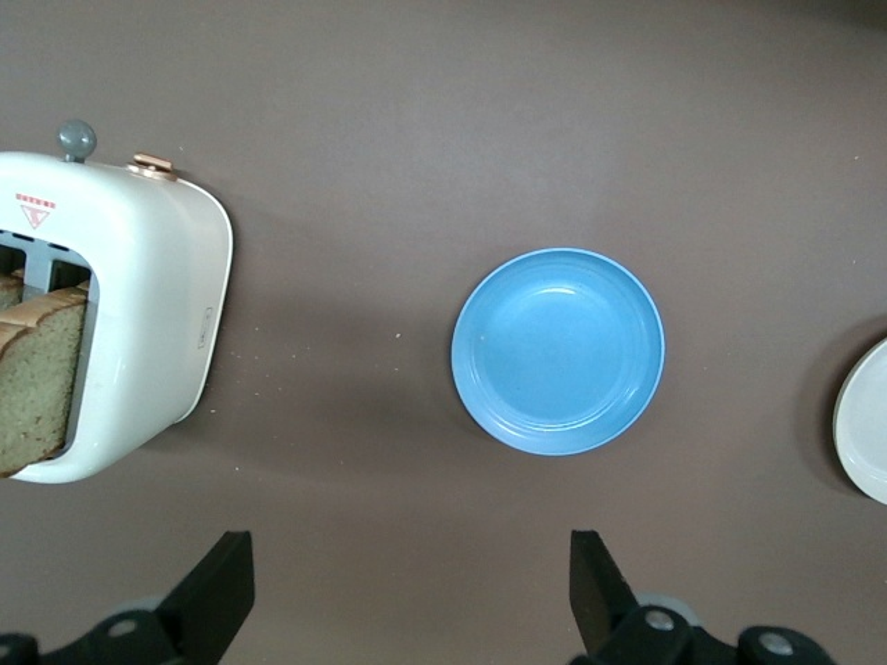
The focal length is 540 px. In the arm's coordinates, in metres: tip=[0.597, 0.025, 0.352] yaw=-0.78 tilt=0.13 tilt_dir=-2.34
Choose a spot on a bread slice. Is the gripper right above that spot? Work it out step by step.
Bread slice: at (42, 329)
Where the gripper would land: (436, 320)
Gap right in the picture ≈ -0.228 m
Gap up in the picture ≈ 0.039 m
Picture right, in the arm's axes = (cos(yaw), sin(yaw)) = (cos(-0.78), sin(-0.78)) = (0.711, -0.703)
Picture up, in the arm's axes = (-sin(yaw), cos(yaw)) = (0.703, 0.711)
Move = gap right × picture right + gap up × picture up = -0.228 × (0.711, -0.703) + 0.039 × (0.703, 0.711) = (-0.135, 0.188) m
Target = tip + move = (0.597, 0.025) + (-0.135, 0.188) = (0.462, 0.213) m
Distance to move = √((-0.135)² + 0.188²) = 0.231 m
Lined up (within 0.02 m)? 0.231 ≥ 0.02, so no
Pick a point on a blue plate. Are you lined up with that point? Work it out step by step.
Blue plate: at (559, 338)
Where the gripper would land: (436, 320)
Gap right in the picture ≈ 0.118 m
Gap up in the picture ≈ -0.020 m
Picture right, in the arm's axes = (cos(yaw), sin(yaw)) = (cos(-0.78), sin(-0.78)) = (0.711, -0.703)
Picture up, in the arm's axes = (-sin(yaw), cos(yaw)) = (0.703, 0.711)
Move = gap right × picture right + gap up × picture up = 0.118 × (0.711, -0.703) + (-0.020) × (0.703, 0.711) = (0.070, -0.097) m
Target = tip + move = (0.597, 0.025) + (0.070, -0.097) = (0.667, -0.072) m
Distance to move = √(0.070² + (-0.097)²) = 0.120 m
Lined up (within 0.02 m)? 0.120 ≥ 0.02, so no
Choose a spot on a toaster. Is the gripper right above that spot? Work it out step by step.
Toaster: at (133, 229)
Where the gripper would land: (436, 320)
Gap right in the picture ≈ -0.191 m
Gap up in the picture ≈ 0.095 m
Picture right, in the arm's axes = (cos(yaw), sin(yaw)) = (cos(-0.78), sin(-0.78)) = (0.711, -0.703)
Picture up, in the arm's axes = (-sin(yaw), cos(yaw)) = (0.703, 0.711)
Move = gap right × picture right + gap up × picture up = -0.191 × (0.711, -0.703) + 0.095 × (0.703, 0.711) = (-0.069, 0.202) m
Target = tip + move = (0.597, 0.025) + (-0.069, 0.202) = (0.528, 0.227) m
Distance to move = √((-0.069)² + 0.202²) = 0.213 m
Lined up (within 0.02 m)? 0.213 ≥ 0.02, so no
